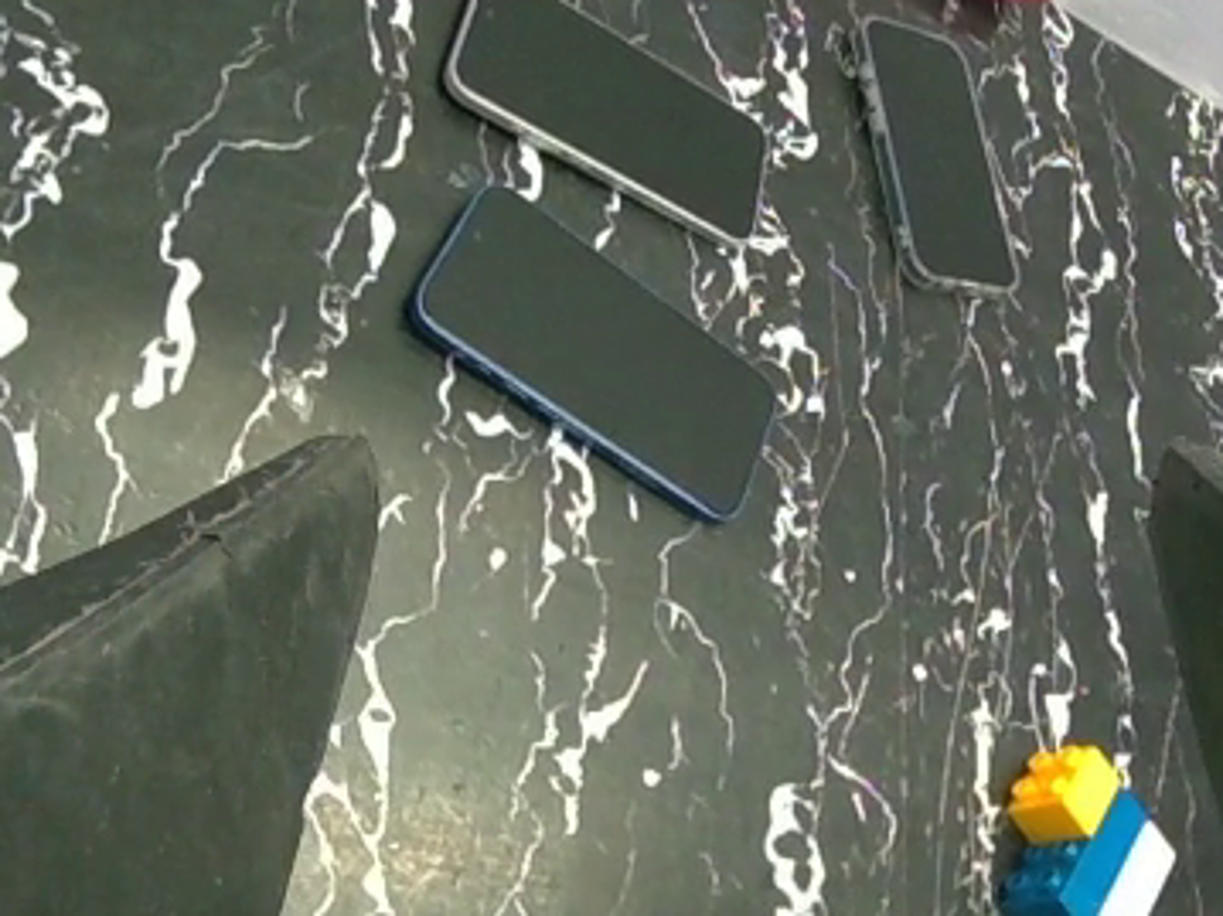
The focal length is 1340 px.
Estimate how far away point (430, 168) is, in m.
0.498
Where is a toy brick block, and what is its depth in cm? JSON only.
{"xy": [1057, 805], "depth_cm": 52.2}
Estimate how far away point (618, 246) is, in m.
0.538
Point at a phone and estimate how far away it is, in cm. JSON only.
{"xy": [536, 66], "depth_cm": 54.0}
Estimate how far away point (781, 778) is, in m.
0.481
